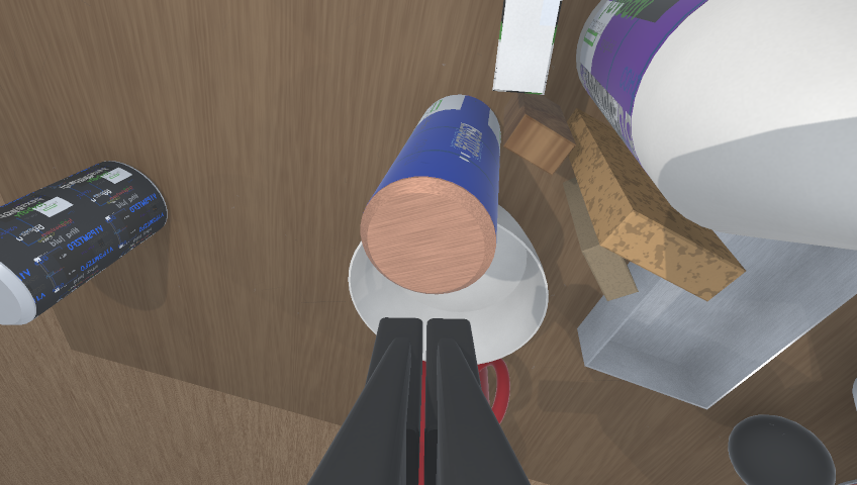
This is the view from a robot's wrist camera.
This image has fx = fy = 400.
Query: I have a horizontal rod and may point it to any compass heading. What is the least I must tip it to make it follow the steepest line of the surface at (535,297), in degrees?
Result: roughly 78°
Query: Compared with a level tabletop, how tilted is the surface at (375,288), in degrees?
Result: roughly 77°
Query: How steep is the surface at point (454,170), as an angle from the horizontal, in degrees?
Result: roughly 90°
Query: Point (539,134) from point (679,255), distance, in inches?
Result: roughly 3.1 inches
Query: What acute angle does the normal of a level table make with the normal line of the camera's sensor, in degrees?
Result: roughly 34°
